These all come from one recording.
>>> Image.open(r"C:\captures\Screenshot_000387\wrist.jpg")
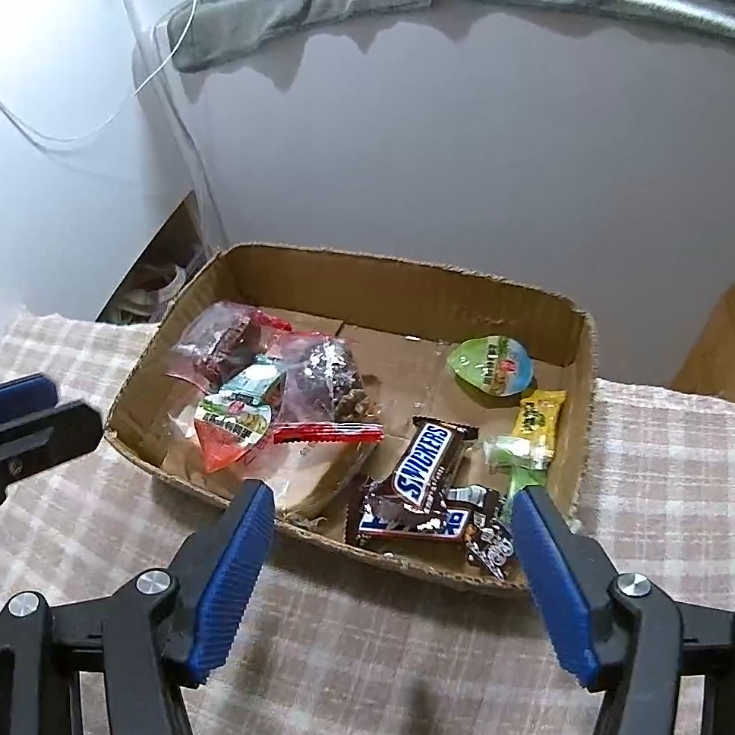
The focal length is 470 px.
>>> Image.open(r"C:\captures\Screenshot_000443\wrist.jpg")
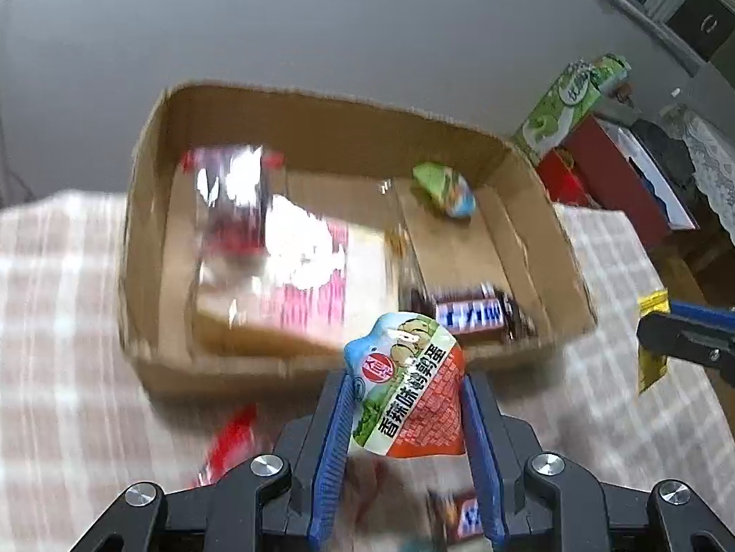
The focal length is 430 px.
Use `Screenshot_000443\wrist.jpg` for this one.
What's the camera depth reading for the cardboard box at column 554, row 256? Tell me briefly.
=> About 0.281 meters.
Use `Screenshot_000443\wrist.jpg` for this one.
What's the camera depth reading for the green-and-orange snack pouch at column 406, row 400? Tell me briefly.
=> It's 0.113 meters away.
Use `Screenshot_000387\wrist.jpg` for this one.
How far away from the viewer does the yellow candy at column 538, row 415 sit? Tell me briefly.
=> Its depth is about 0.265 meters.
